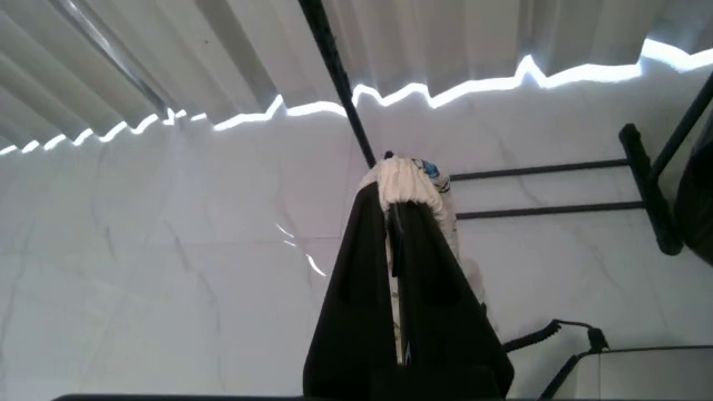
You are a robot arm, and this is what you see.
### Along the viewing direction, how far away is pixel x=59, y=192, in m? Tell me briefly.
I'd say 1.66m.

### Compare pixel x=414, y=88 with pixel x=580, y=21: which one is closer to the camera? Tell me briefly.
Looks like pixel x=580, y=21.

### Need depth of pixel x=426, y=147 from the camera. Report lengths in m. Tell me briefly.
Depth: 1.28m.

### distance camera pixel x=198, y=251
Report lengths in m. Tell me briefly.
Approximately 1.30m.

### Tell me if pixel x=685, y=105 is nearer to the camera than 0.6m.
No.

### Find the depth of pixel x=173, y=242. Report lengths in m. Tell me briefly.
1.35m or so.

